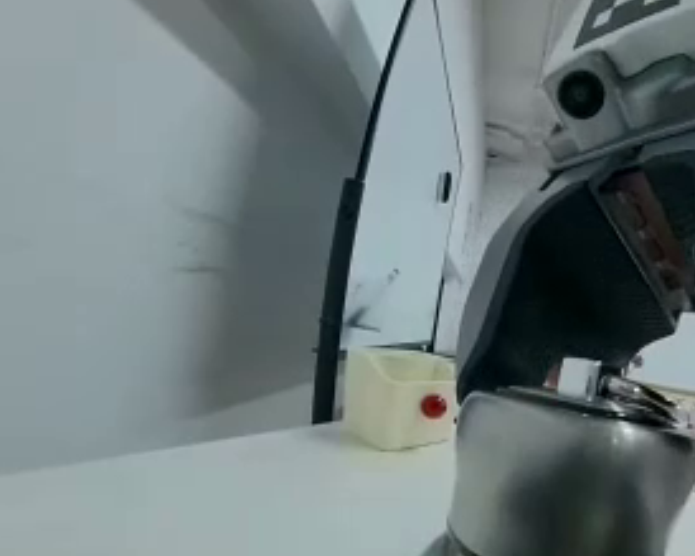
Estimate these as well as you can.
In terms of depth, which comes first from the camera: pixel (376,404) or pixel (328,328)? pixel (376,404)
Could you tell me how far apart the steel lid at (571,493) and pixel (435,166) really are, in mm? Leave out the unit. 1345
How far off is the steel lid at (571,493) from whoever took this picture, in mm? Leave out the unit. 57
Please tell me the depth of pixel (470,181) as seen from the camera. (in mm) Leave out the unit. 3808
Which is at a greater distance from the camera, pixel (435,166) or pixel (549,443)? pixel (435,166)
